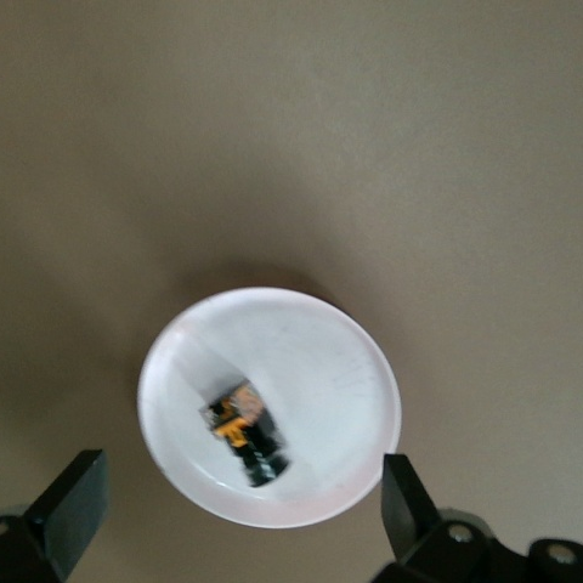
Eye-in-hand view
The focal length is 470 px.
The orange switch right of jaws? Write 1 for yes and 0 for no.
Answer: 0
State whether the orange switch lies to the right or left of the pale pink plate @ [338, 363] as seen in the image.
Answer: left
